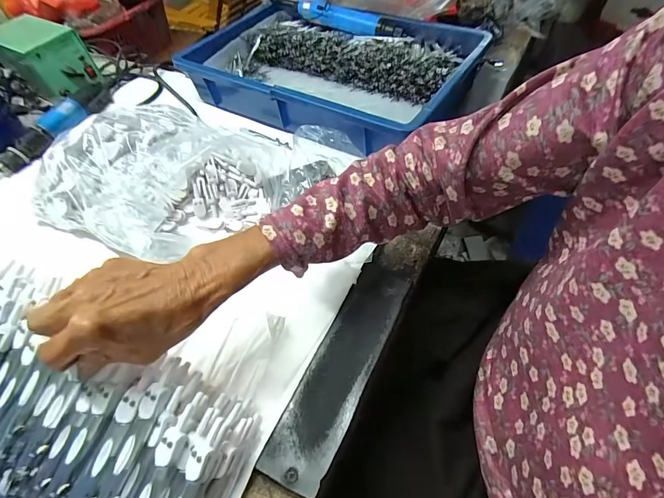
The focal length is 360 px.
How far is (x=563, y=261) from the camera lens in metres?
0.29

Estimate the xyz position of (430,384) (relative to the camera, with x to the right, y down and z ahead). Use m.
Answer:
(0.114, 0.156, 0.409)

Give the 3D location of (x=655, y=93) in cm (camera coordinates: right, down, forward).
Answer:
(17.3, -8.3, 18.5)

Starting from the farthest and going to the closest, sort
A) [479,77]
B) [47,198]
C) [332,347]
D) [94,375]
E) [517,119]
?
[479,77]
[47,198]
[332,347]
[94,375]
[517,119]

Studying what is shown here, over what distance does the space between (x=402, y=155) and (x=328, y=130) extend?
0.23m

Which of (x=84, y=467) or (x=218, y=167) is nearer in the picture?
(x=84, y=467)

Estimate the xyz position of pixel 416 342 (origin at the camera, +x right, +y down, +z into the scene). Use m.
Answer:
(0.103, 0.112, 0.428)

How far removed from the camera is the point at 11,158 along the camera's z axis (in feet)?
1.89

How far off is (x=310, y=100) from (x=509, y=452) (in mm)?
462

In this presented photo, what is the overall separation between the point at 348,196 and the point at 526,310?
0.614ft

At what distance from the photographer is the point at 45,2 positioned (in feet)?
2.96

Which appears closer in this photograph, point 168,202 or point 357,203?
point 357,203

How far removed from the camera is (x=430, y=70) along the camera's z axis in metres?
0.54

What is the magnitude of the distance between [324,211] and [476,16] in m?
0.73

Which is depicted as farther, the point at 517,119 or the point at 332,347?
the point at 332,347

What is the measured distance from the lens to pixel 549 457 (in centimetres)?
24.7

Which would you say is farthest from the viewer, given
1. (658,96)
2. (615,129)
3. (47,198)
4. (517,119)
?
(47,198)

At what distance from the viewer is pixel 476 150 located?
0.27 metres

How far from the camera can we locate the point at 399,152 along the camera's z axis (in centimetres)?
31.5

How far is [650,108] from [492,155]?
9.3 centimetres

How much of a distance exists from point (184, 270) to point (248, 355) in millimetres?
115

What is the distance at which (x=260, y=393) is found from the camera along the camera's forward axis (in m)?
0.32

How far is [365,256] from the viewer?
380 mm
